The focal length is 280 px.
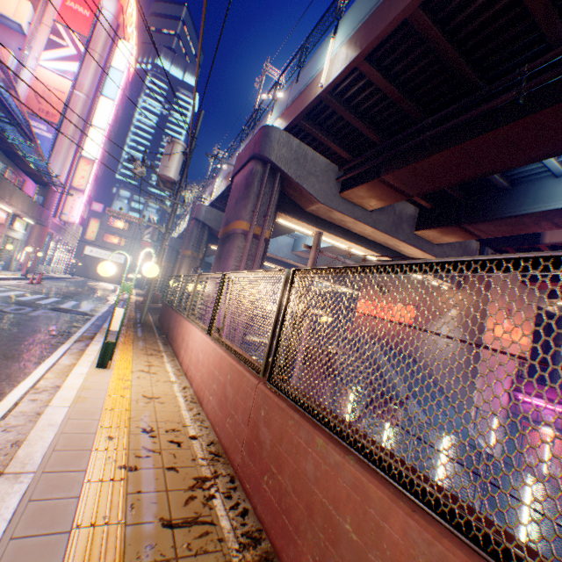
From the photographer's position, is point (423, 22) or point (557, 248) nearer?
point (423, 22)

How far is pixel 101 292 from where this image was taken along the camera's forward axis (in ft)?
81.8

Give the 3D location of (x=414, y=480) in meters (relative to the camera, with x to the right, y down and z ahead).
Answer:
(0.64, 0.96, 1.35)

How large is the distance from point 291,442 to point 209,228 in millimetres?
24312

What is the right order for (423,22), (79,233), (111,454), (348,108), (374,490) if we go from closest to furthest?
(374,490) → (111,454) → (423,22) → (348,108) → (79,233)

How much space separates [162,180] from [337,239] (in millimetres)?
9117

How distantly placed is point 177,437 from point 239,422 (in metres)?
0.92

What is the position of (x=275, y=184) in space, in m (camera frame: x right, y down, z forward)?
(-0.25, -4.13, 12.06)

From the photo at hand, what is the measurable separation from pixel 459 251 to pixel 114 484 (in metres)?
20.1

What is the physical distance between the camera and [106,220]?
49969 millimetres

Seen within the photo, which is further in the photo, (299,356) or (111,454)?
(299,356)

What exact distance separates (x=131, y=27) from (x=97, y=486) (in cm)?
4815

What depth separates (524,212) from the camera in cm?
1122

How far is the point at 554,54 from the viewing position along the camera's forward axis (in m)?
6.38

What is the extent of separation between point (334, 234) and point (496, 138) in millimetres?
7958

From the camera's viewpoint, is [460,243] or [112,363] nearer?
[112,363]

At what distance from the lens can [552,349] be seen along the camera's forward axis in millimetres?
1038

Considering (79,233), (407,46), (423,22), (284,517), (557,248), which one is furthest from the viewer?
(79,233)

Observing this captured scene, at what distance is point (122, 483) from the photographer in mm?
2488

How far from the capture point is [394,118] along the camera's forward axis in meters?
10.0

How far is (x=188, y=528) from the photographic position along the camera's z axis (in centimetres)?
220

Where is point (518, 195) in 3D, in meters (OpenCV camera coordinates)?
(9.78, -3.53, 11.57)

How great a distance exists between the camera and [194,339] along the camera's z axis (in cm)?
611
